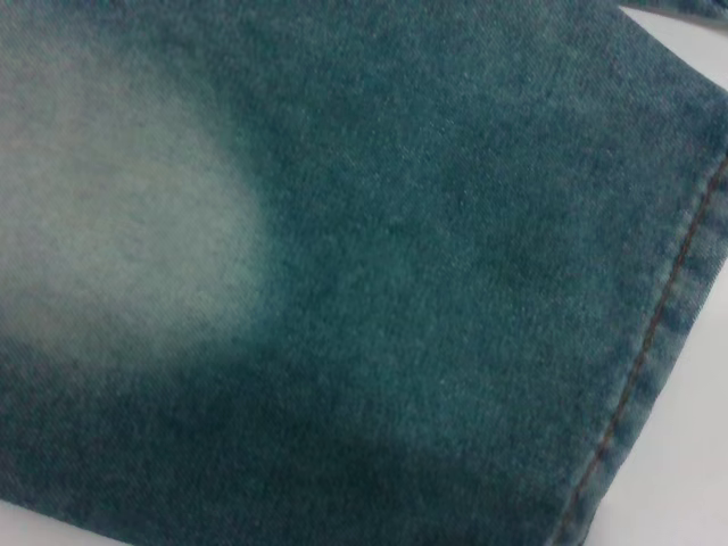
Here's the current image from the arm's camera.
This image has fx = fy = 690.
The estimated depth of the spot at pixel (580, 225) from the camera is 21.3 cm.
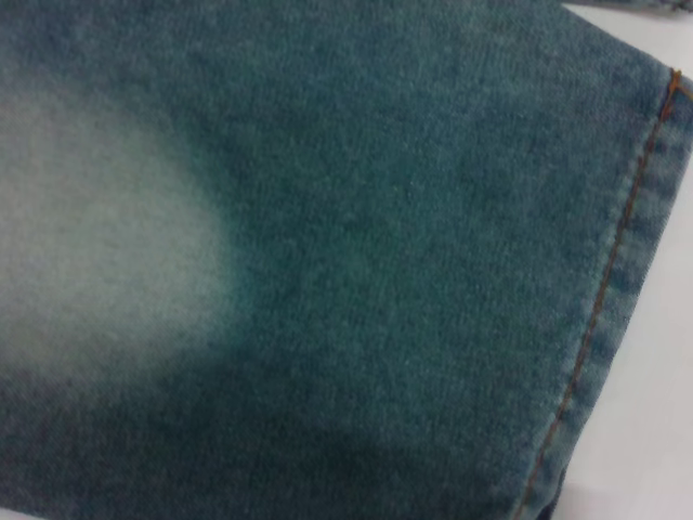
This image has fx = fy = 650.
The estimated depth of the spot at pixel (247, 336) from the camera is 20.5 cm.
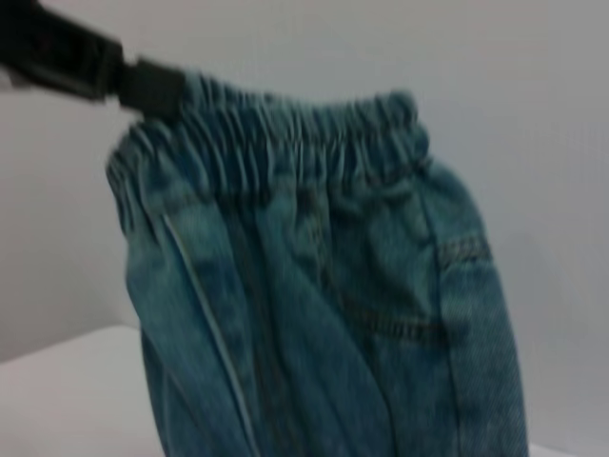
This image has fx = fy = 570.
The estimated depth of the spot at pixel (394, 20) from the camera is 38.9 cm.
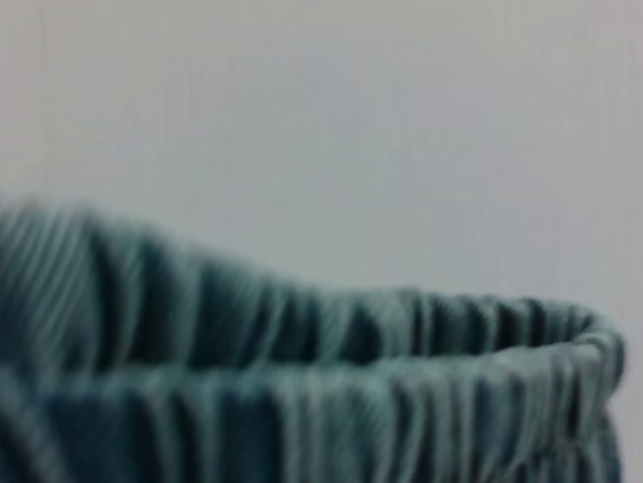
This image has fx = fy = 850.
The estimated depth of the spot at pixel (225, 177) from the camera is 51.8 cm.
